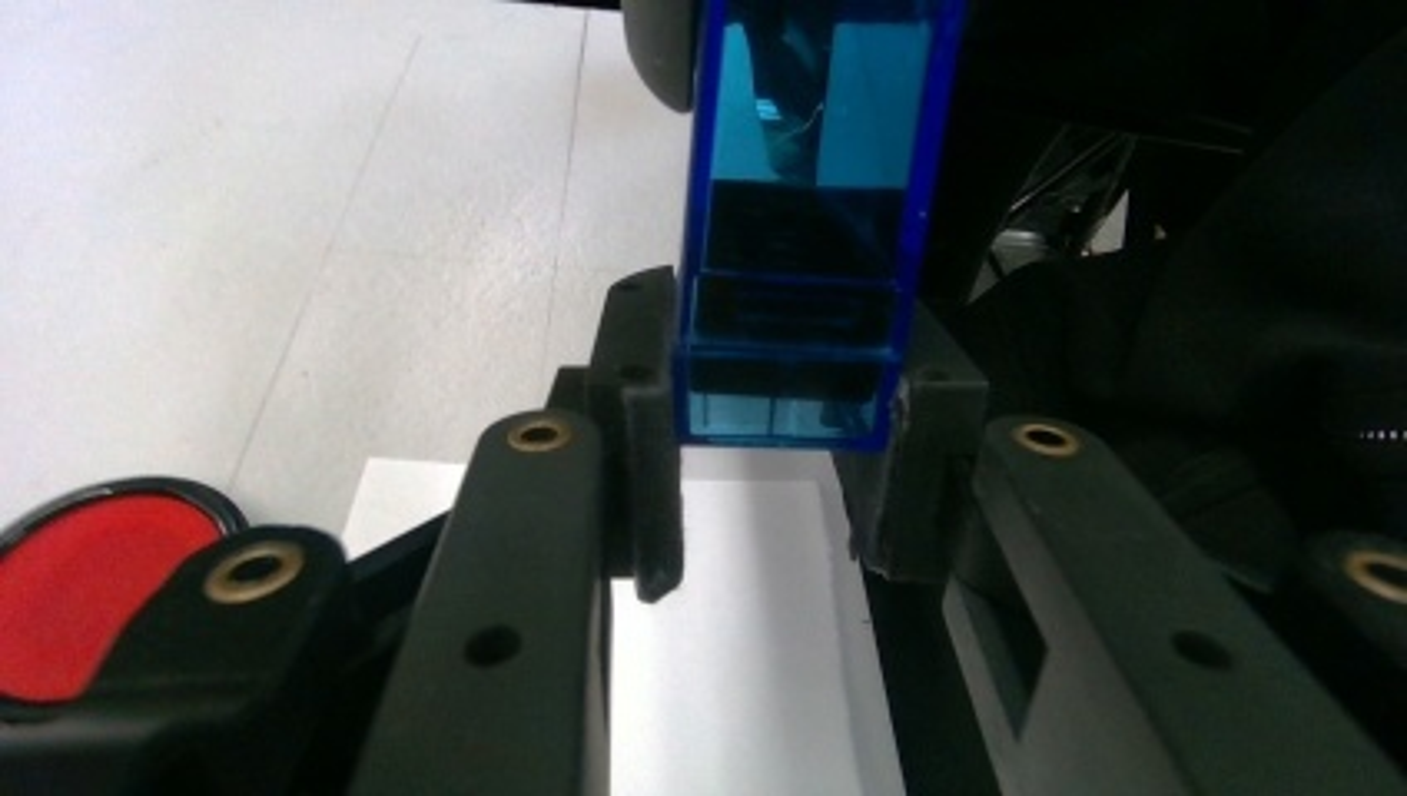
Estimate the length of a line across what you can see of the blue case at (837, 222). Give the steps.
Real size ≈ 2.8 cm
Opposite edges: (687, 210), (925, 230)
Apparent size = √((925 − 687)² + (230 − 210)²) = 239 px
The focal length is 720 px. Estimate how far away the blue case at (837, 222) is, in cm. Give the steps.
Distance = focal length × real size / apparent size = 720 × 2.8 / 239 = 8.4 cm
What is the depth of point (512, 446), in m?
0.077
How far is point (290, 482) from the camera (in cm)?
22.6
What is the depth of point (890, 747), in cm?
20.1
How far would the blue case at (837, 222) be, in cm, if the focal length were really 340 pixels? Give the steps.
Distance = focal length × real size / apparent size = 340 × 2.8 / 239 = 4.0 cm
